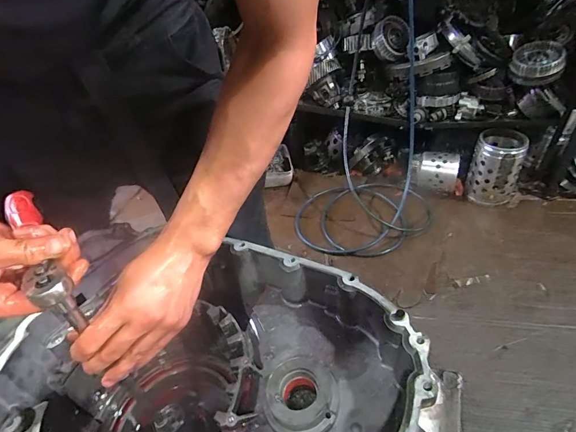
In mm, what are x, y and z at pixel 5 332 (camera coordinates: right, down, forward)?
(-355, 147, 451)

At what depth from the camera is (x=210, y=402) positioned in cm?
56.3

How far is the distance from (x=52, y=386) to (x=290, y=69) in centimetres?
49.3

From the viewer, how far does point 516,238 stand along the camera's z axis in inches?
50.48

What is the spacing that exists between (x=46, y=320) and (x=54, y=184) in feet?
0.589

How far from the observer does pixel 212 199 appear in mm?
352

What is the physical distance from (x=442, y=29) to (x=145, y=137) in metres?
1.333

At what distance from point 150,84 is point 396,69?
3.750 feet

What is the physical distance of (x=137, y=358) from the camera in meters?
0.354

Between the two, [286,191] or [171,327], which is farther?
[286,191]

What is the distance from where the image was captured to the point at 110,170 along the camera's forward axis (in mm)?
457

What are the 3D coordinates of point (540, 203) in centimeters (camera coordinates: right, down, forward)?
(106.8, -5.2, 139.7)

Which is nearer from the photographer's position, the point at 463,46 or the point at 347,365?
the point at 347,365

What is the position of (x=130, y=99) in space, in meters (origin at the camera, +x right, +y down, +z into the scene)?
(-0.185, -0.138, 0.411)

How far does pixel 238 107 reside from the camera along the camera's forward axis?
13.08 inches

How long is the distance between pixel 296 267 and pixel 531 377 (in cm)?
82.2

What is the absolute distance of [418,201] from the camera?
1334mm

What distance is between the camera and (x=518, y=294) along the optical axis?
105.8 centimetres

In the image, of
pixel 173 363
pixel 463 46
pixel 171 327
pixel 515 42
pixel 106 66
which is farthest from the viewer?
pixel 515 42

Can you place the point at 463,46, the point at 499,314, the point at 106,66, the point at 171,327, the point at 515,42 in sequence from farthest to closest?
the point at 515,42 → the point at 463,46 → the point at 499,314 → the point at 106,66 → the point at 171,327

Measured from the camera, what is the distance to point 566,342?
0.922m

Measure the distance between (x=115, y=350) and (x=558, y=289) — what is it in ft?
4.139

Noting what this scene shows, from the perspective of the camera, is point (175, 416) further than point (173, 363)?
No
